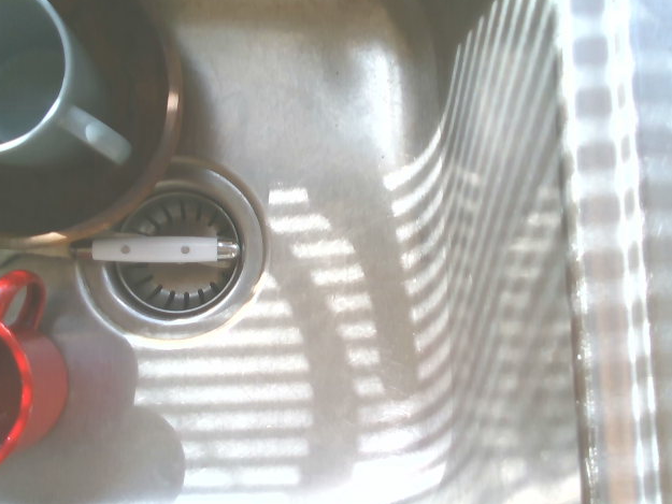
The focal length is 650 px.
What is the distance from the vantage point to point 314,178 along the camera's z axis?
38.1cm

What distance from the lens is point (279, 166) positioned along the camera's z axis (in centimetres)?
38.1

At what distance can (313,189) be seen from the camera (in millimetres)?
381

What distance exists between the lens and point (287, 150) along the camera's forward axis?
38.2cm

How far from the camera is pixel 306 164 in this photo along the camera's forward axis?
15.03 inches

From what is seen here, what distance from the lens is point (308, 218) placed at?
1.249 feet

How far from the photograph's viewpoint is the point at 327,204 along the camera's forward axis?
38.1 cm

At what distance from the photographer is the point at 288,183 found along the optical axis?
38.1cm
